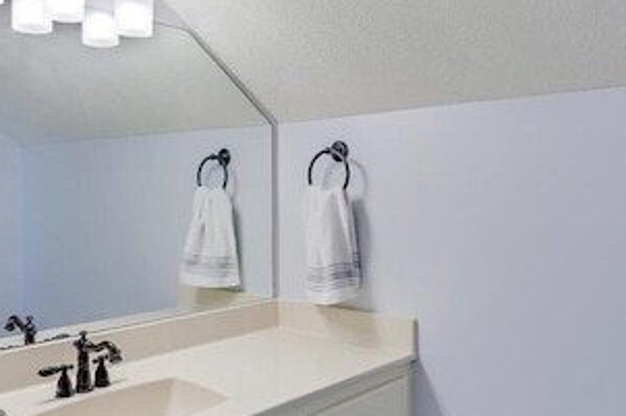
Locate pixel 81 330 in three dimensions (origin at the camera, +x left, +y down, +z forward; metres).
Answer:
(0.62, 0.33, 1.65)

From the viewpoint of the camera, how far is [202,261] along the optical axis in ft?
6.51

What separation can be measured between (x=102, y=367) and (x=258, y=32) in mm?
992

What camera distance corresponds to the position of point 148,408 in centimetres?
158

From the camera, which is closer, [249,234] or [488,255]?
[488,255]

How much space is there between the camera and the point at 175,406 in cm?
159

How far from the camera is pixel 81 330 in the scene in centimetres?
165

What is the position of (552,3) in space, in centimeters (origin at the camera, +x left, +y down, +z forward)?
(-50, -43, 136)

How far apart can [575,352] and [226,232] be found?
1.05m

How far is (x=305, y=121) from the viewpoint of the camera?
2032 mm

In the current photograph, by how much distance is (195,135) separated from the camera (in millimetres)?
1989

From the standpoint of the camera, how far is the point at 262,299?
6.94ft

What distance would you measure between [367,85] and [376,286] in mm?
588

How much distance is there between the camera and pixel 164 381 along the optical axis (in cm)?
159

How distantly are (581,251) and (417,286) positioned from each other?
451 millimetres

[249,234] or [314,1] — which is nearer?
[314,1]

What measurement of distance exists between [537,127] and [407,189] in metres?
0.39

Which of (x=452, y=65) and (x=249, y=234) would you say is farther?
(x=249, y=234)

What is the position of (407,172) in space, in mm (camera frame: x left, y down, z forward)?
(-264, -101, 1821)

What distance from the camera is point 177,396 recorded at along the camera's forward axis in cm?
159

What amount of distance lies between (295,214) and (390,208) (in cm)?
36
